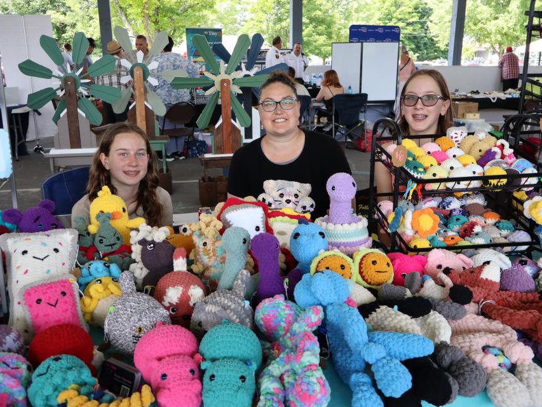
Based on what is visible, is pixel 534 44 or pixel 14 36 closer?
pixel 14 36

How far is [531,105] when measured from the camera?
18.6ft

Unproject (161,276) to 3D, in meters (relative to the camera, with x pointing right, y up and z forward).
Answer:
(-0.25, -0.17, 1.03)

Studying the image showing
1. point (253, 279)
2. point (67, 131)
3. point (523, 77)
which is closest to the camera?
point (253, 279)

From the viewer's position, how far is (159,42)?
2812 mm

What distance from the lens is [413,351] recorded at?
725mm

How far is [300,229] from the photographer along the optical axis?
1.01 metres

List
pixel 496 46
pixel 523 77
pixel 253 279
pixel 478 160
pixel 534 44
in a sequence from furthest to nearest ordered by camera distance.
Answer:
pixel 496 46
pixel 534 44
pixel 523 77
pixel 478 160
pixel 253 279

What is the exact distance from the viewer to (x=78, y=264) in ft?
3.70

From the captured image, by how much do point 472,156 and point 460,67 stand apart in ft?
32.9

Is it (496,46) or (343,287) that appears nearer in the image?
(343,287)

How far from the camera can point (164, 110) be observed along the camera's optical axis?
2776 millimetres

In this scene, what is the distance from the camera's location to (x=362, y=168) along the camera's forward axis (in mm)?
5164

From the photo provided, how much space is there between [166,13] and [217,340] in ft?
47.5

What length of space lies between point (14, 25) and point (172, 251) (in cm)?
783

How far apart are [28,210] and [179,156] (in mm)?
4842

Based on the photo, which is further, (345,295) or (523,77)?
(523,77)

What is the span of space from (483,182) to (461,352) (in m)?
0.55

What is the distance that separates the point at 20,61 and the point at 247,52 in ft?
19.1

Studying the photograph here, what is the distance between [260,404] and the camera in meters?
0.68

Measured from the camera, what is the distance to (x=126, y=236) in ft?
4.09

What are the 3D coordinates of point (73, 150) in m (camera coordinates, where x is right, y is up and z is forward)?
(-1.33, 0.36, 3.03)

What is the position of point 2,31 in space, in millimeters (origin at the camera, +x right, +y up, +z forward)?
(-4274, 2734, 7194)
